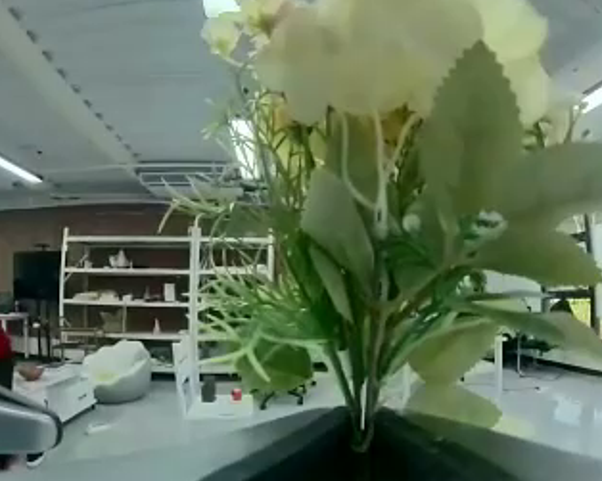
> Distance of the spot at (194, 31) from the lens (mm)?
1773 millimeters
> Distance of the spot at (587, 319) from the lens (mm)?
2477 millimeters
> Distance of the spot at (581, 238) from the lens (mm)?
2696 millimeters
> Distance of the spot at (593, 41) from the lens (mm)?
1047 millimeters
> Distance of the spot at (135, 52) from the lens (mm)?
1922 millimeters
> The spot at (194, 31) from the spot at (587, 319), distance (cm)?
502.1 centimeters
